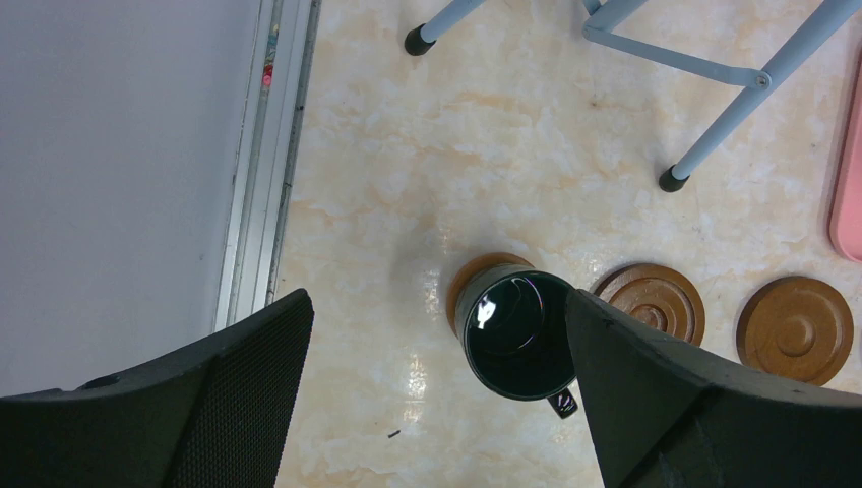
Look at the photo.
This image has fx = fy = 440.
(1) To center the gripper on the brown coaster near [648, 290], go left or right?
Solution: Right
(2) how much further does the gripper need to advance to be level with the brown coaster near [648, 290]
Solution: 0.137 m
